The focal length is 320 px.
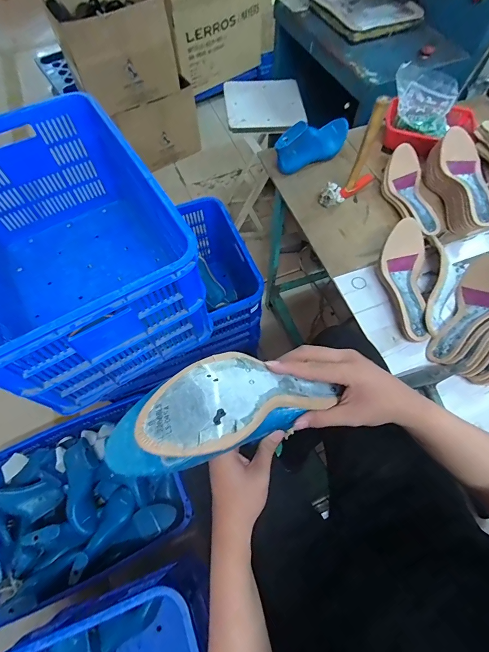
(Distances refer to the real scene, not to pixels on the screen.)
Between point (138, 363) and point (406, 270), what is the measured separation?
619 millimetres

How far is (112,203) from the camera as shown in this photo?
3.398ft

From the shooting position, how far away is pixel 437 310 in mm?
637

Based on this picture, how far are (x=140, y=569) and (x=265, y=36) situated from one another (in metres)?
3.092

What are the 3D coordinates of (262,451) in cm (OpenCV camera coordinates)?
(2.3, 15.8, 41.0)

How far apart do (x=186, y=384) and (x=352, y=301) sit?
0.485 m

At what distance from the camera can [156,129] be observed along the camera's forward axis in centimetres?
184.9

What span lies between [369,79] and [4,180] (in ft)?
3.499

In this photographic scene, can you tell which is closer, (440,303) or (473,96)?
(440,303)

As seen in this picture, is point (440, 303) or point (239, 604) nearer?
point (239, 604)

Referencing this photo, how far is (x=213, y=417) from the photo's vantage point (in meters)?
0.286

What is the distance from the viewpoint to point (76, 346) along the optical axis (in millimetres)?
563

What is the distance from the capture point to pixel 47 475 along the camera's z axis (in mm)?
970

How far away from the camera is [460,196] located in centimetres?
74.6

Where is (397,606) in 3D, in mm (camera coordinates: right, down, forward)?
(174, 320, 371)

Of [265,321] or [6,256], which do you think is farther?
[265,321]

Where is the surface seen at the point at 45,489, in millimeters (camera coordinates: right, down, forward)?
(-599, 494, 979)

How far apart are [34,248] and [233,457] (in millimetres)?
939

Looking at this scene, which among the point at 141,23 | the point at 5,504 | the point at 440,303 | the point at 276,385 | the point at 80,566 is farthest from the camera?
the point at 141,23

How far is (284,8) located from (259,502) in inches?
61.43

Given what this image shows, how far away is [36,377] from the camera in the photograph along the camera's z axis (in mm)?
568

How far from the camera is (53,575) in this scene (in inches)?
35.41

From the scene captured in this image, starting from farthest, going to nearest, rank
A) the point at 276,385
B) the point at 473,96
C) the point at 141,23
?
the point at 141,23, the point at 473,96, the point at 276,385
